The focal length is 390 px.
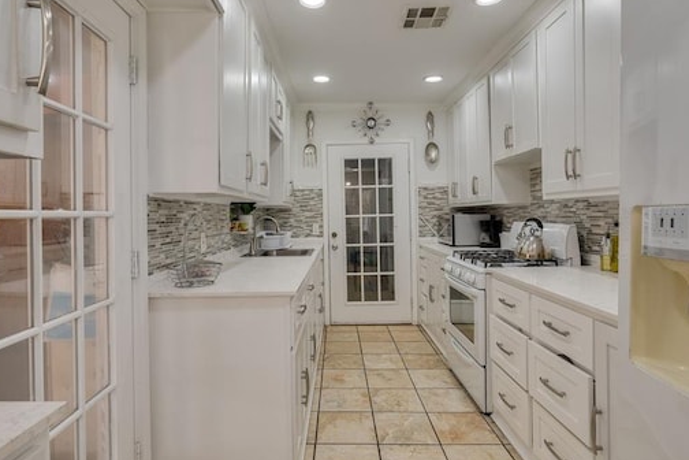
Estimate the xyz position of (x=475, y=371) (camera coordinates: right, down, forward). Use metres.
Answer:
(0.81, 0.88, 2.49)

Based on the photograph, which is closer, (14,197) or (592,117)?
(14,197)

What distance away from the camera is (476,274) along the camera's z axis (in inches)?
94.8

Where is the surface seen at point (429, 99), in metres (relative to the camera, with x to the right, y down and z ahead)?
(0.91, -1.41, 4.22)

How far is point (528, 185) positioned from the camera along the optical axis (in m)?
3.19

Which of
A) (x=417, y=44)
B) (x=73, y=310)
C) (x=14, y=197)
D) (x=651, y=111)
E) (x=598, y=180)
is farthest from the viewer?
(x=417, y=44)

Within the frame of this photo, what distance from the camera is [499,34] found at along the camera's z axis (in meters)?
2.71

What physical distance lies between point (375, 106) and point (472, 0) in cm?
213

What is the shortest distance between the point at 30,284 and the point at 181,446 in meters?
0.92

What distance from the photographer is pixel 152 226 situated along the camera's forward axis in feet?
5.87

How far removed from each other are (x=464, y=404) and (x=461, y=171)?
2.20m

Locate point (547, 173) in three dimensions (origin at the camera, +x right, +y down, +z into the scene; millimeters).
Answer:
(1178, -332, 2308)

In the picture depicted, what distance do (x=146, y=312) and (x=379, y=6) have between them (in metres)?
2.06

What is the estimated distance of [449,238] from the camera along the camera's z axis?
14.0ft

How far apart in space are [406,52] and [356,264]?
2304 millimetres

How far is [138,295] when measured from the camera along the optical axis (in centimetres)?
151

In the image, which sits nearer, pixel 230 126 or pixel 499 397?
pixel 230 126

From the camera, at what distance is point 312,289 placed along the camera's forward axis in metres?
2.64

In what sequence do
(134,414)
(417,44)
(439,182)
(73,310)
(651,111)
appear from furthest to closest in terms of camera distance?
(439,182) → (417,44) → (134,414) → (73,310) → (651,111)

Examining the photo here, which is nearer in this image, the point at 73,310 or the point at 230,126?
the point at 73,310

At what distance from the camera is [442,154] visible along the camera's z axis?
4412 millimetres

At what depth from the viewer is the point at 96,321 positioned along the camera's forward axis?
1.34 metres

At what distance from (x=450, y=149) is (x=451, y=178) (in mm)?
320
